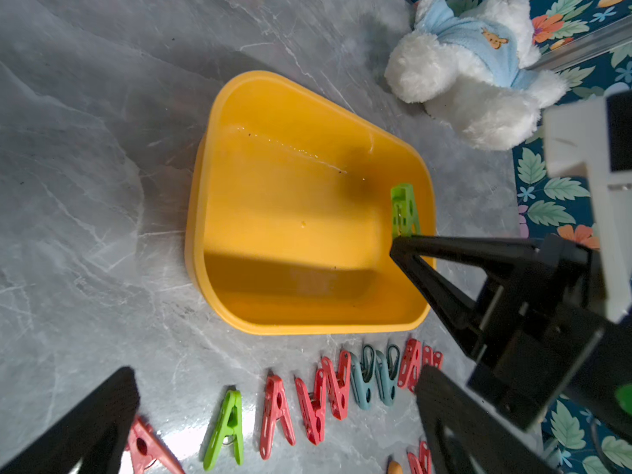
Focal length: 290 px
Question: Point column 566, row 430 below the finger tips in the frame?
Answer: Yes.

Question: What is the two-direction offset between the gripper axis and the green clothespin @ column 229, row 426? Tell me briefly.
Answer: Shift 4.1cm to the left and 14.5cm down.

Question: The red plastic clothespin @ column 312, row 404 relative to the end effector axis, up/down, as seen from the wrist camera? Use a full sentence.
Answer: Relative to where the jaws point in the wrist view, the red plastic clothespin @ column 312, row 404 is 17.7cm down.

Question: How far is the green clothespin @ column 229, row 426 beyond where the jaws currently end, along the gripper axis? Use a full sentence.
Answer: The approach-axis offset between the TCP and the green clothespin @ column 229, row 426 is 6.7cm.

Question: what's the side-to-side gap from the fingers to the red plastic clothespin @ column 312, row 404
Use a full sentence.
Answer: The off-center distance of the red plastic clothespin @ column 312, row 404 from the gripper centerline is 2.7cm to the right.

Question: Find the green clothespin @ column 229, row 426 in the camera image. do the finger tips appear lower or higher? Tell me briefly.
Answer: The finger tips are higher in the camera image.

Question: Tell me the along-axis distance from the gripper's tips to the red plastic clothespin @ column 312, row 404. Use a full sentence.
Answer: Along the tool axis, the red plastic clothespin @ column 312, row 404 sits beyond the tool tip by 10.2cm.

